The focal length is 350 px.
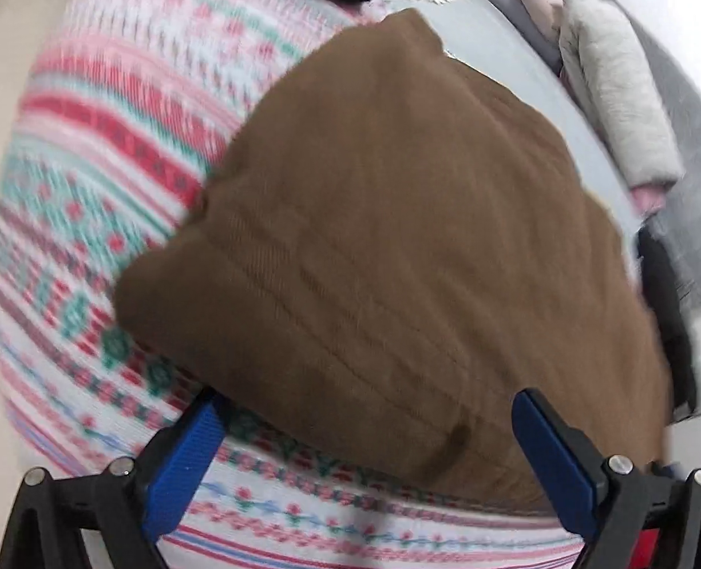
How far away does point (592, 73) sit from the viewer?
3.038 feet

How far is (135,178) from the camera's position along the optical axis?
0.12m

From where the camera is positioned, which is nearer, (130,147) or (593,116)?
(130,147)

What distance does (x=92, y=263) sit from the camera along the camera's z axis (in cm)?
10.1

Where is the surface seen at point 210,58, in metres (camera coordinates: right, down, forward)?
(-0.082, -0.130, 0.160)

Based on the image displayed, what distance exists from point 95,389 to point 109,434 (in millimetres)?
15

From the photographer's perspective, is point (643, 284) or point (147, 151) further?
point (643, 284)

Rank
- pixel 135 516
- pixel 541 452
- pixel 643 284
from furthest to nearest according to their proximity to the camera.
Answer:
1. pixel 643 284
2. pixel 541 452
3. pixel 135 516

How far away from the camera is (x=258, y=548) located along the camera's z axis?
0.10 meters

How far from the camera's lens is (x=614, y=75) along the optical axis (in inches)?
34.44

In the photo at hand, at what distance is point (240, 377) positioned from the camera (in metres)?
0.10

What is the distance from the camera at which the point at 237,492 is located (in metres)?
0.10

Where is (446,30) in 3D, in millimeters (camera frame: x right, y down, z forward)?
(152, -432, 463)

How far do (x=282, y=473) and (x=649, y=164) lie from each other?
1.50 m

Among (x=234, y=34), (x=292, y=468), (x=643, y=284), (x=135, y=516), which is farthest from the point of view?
(x=643, y=284)

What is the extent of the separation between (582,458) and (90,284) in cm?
15.8

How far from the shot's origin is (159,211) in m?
0.12

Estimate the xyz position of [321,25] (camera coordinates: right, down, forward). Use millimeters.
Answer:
(-28, -222, 240)

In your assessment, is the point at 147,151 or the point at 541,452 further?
the point at 147,151

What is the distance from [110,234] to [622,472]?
175 mm

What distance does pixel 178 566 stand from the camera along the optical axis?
0.08 metres

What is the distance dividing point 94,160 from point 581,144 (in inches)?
36.72

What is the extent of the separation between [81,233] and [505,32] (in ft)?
4.03
